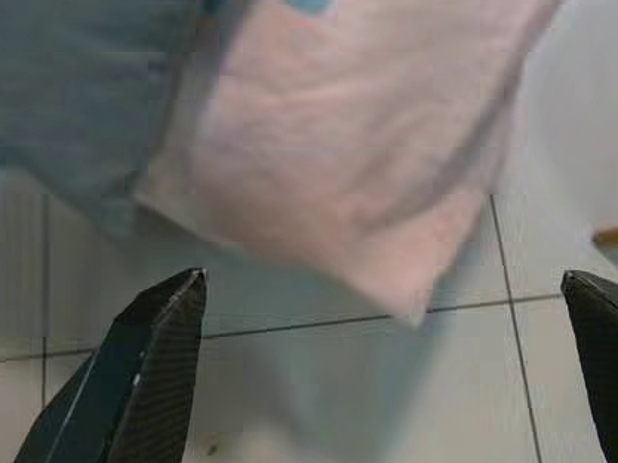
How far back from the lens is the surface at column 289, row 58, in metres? 0.308
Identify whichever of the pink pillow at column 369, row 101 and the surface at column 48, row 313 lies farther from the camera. surface at column 48, row 313
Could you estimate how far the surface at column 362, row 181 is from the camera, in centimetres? 31.7
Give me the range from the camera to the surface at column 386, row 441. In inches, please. 29.7
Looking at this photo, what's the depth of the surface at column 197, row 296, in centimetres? 11.0
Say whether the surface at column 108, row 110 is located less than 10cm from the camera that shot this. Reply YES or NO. NO
